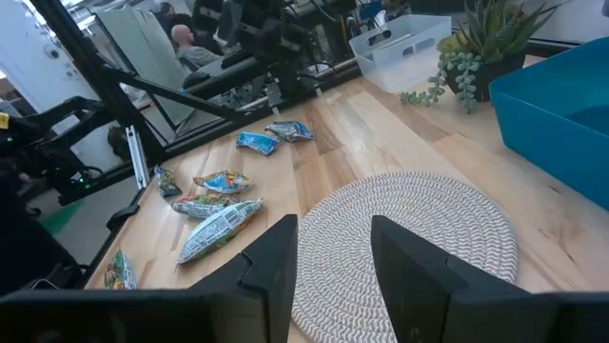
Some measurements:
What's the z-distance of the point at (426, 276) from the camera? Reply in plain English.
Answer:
6.7 centimeters, roughly.
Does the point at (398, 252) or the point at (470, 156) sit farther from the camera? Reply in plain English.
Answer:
My answer is the point at (470, 156).
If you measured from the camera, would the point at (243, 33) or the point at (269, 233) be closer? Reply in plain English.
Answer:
The nearer one is the point at (269, 233).
